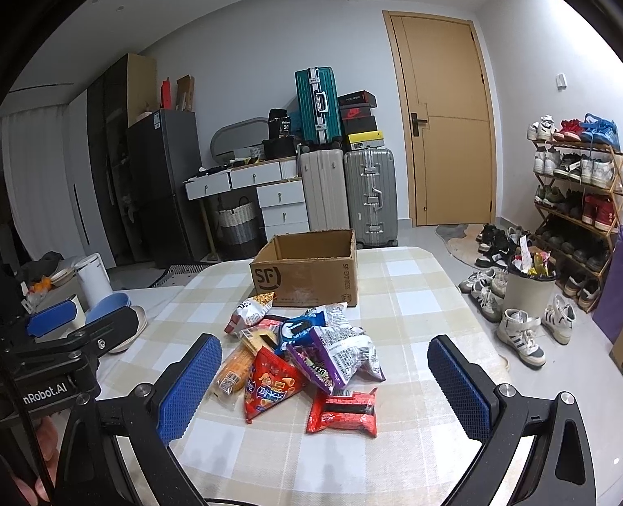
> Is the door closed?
Yes, it's closed.
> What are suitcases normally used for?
They are used for carrying clothes and belongings when travelling.
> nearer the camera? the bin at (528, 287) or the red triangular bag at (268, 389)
the red triangular bag
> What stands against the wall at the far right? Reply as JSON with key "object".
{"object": "shoe rack"}
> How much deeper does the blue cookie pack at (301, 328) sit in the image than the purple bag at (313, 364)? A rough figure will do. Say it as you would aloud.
seventy-two millimetres
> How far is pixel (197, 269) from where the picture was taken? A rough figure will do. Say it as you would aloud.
two thousand sixty-six millimetres
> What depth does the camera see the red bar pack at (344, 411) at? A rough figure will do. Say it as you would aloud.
two hundred forty-seven millimetres
